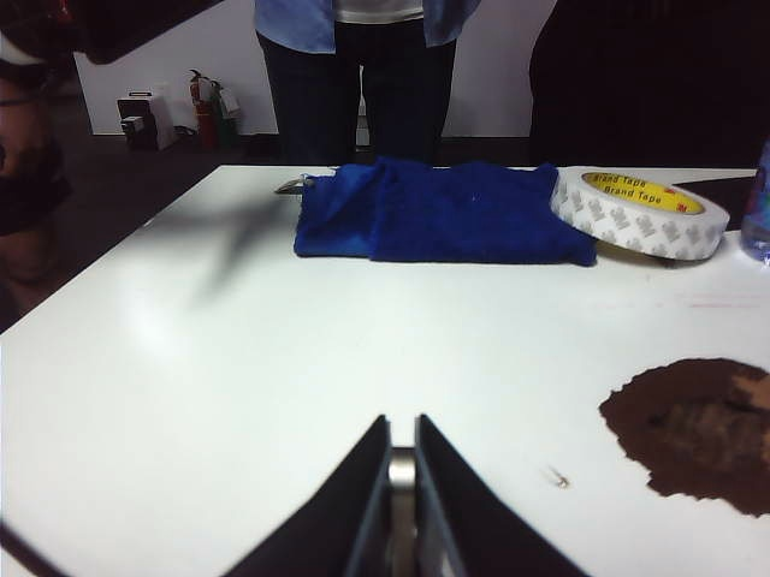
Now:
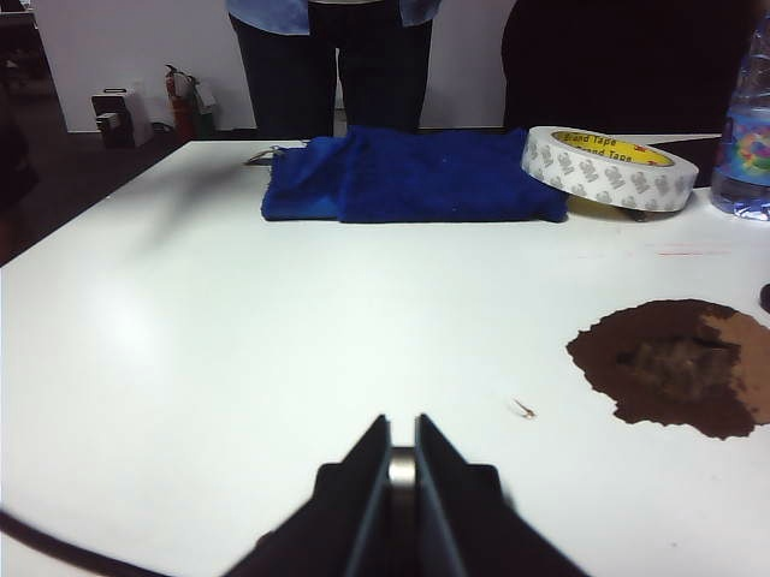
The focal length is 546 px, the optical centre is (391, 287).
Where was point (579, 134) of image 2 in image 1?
[608, 174]
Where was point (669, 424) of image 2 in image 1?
[703, 498]
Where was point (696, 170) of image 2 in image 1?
[726, 217]
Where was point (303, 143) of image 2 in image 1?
[332, 170]
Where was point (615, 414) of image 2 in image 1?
[649, 485]
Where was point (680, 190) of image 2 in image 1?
[711, 238]
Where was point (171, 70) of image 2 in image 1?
[196, 75]
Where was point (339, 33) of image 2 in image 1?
[364, 52]
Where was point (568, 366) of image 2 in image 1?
[601, 429]
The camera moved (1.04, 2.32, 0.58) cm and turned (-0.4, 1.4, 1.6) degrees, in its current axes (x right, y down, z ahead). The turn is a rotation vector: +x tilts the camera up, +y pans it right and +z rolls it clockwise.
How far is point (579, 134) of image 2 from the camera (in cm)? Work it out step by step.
Match in image 1: (608, 174)
Lens distortion: small
Corrected for the turn = (608, 174) rotated by (0.4, -1.4, -1.6) degrees = (590, 165)
Parallax in y = 165 - 134 = 31 px
Pixels from centre = 165 - 287 = -122 px
Depth = (focal length * move down - pixels from centre * move ahead) / parallax = (546 * 2.32 - (-122) * 0.58) / 31 = (1266.72 - (-70.76)) / 31 = 1337.48 / 31 = 43.1 cm
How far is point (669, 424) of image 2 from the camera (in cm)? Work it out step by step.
Match in image 1: (703, 498)
Lens distortion: small
Corrected for the turn = (703, 498) rotated by (0.4, -1.4, -1.6) degrees = (690, 482)
Parallax in y = 482 - 424 = 58 px
Pixels from centre = 482 - 287 = 195 px
Depth = (focal length * move down - pixels from centre * move ahead) / parallax = (546 * 2.32 - 195 * 0.58) / 58 = (1266.72 - 113.1) / 58 = 1153.62 / 58 = 19.9 cm
